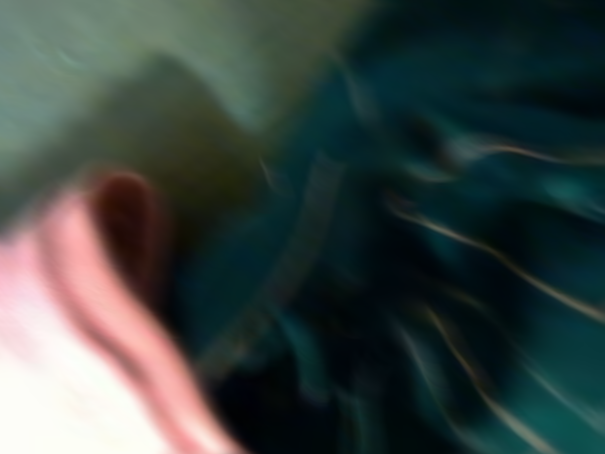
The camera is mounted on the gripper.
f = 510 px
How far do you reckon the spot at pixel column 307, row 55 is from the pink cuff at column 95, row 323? Approx. 2.2 in.
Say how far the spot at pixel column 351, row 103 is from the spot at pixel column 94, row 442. Approx. 2.9 in.
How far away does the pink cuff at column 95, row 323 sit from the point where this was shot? Approx. 3.3 in.
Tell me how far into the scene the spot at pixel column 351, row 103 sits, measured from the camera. Approx. 3.3 in.
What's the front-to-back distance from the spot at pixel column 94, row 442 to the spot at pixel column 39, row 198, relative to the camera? Approx. 0.9 in.
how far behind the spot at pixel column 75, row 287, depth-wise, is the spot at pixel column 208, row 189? Approx. 0.9 in.
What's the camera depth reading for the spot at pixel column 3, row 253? Approx. 3.5 in.
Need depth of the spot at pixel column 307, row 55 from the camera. Approx. 3.5 in.
